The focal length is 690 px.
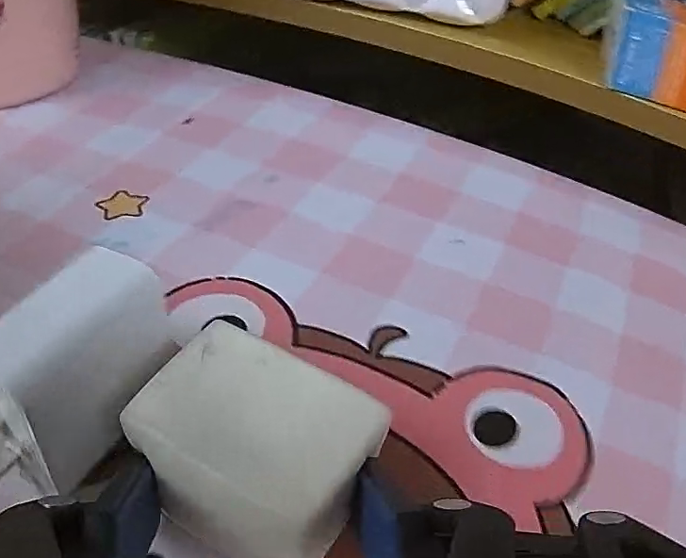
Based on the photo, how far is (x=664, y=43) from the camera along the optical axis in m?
0.278

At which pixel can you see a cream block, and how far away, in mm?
[256, 448], 127 mm

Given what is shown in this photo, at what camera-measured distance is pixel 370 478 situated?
0.397ft

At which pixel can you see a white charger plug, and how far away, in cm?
[63, 382], 14.5 cm

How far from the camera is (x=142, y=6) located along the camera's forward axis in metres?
0.417

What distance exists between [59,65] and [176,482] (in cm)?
27.5

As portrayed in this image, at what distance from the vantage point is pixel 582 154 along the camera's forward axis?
0.341 meters

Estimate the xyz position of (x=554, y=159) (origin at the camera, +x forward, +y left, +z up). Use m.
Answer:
(0.342, -0.108, 0.060)

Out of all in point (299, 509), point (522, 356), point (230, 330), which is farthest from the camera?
point (522, 356)

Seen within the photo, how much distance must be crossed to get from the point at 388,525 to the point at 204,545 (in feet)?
0.237

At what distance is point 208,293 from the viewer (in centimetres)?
22.7

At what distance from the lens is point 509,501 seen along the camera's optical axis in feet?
0.582

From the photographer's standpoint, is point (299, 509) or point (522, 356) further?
point (522, 356)

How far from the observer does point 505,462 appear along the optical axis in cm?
18.7

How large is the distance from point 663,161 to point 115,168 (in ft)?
0.882

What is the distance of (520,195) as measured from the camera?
0.294 metres

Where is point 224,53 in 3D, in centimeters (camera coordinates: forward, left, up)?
(39.4, 6.7, 13.2)

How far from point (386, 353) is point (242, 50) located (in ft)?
0.802

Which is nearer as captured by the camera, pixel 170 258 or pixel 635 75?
pixel 170 258
